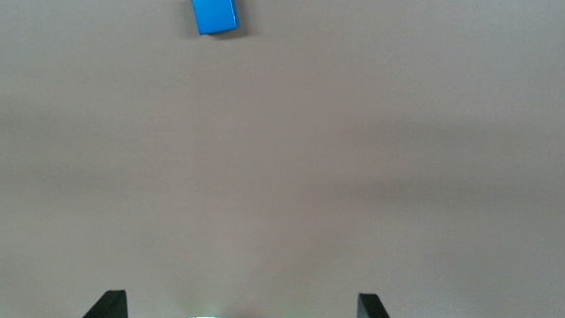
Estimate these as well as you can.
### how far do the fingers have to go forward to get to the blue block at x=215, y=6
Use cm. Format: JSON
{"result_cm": 35.5}

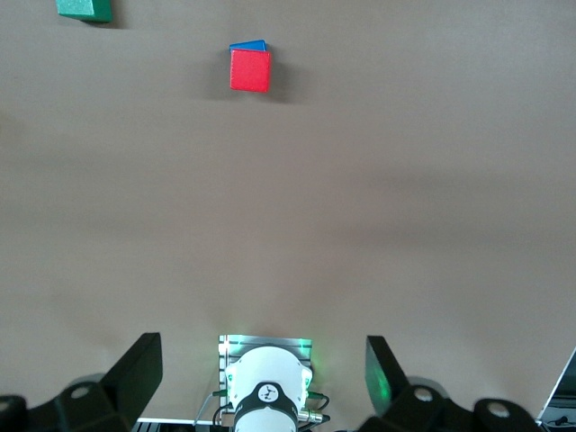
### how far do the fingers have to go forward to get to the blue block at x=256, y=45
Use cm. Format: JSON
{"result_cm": 34.8}

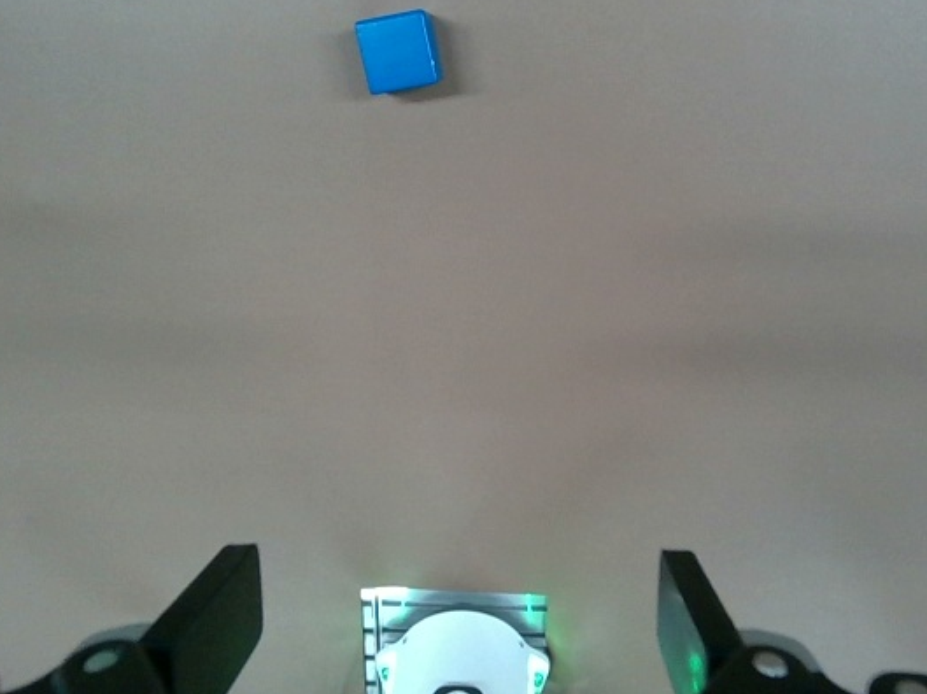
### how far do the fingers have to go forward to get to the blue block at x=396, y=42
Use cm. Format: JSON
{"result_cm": 33.5}

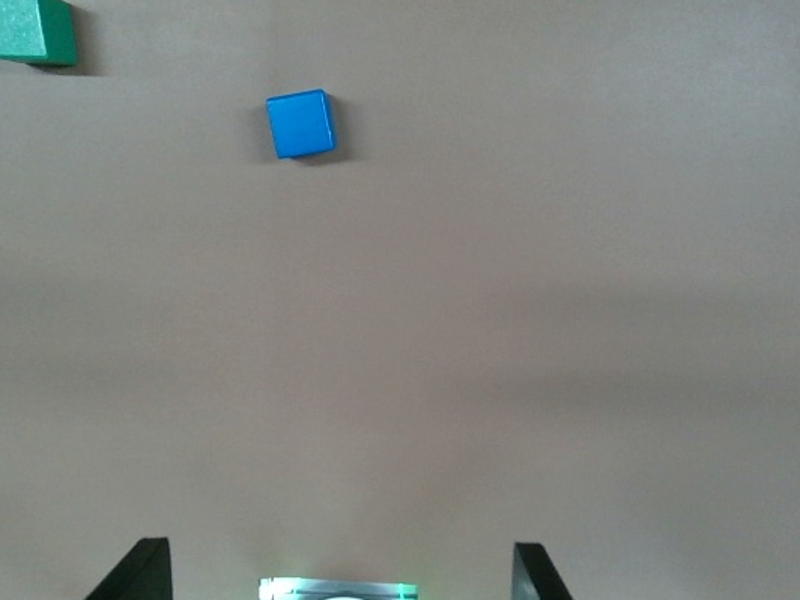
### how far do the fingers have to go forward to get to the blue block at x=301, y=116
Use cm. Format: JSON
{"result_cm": 35.5}

